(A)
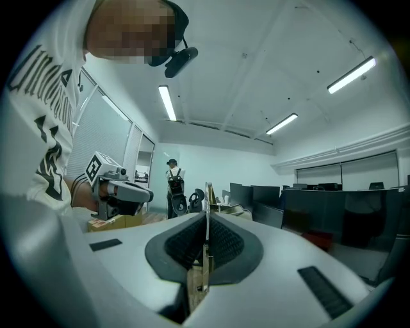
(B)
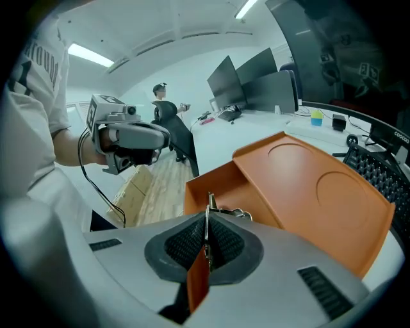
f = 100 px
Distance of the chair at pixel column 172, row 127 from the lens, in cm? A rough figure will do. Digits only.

71

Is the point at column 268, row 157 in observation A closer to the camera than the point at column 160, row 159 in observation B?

no

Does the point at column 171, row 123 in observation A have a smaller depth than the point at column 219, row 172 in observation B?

no

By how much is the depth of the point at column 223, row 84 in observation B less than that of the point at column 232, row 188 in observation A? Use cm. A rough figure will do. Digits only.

81

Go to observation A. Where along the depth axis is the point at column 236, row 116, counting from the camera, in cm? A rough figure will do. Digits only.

318

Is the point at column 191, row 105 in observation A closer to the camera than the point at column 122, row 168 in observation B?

no

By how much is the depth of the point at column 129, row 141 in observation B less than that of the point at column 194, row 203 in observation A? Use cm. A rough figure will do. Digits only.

84

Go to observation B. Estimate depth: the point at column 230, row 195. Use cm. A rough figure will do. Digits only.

20

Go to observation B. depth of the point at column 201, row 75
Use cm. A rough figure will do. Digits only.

221

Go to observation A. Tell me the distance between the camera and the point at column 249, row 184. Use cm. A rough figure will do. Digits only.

351

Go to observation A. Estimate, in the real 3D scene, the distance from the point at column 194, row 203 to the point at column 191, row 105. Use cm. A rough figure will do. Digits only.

307

